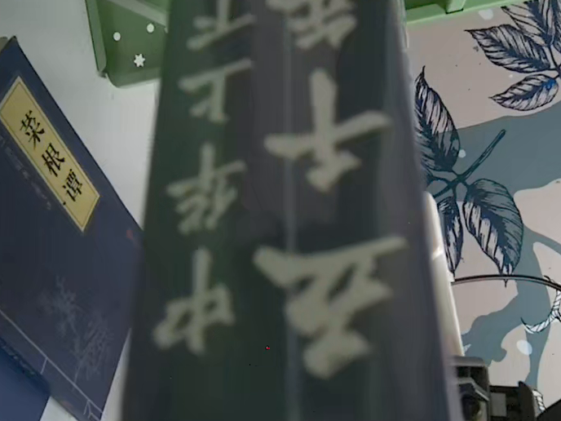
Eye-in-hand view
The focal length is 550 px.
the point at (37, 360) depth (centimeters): 30
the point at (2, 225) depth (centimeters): 28
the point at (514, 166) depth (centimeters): 72
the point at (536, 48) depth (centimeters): 70
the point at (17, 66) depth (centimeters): 31
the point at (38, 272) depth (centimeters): 30
